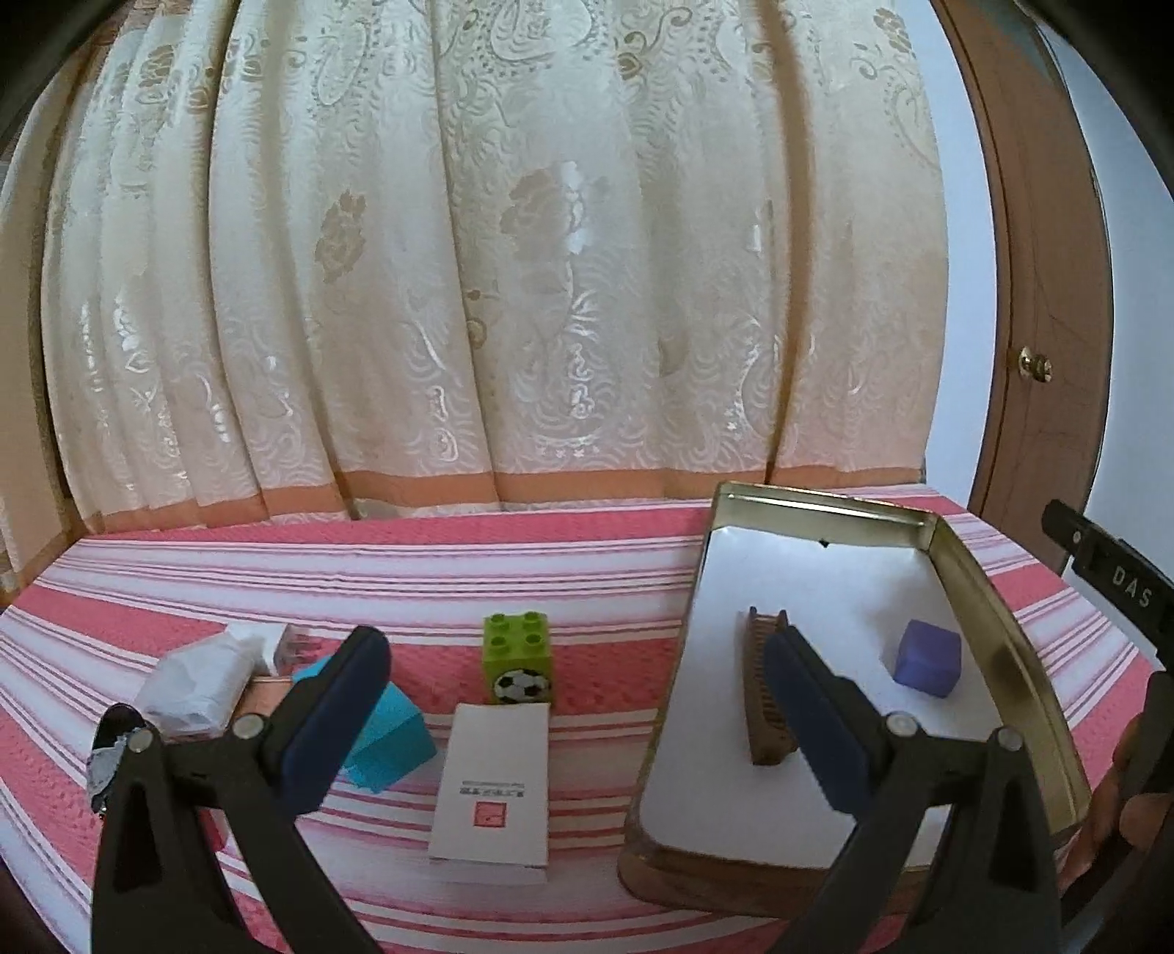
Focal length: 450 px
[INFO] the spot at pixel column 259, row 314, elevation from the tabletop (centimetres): 21
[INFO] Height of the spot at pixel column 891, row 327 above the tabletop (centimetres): 19
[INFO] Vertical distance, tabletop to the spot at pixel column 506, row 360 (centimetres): 14
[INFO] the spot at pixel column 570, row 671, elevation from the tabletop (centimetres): 0
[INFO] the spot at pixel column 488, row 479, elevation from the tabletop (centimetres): 3
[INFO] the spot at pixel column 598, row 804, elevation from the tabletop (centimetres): 0
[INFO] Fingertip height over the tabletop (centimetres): 9
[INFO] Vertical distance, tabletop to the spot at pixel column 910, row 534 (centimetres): 3
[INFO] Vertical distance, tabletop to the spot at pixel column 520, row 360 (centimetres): 14
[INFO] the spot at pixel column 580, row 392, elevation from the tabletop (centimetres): 11
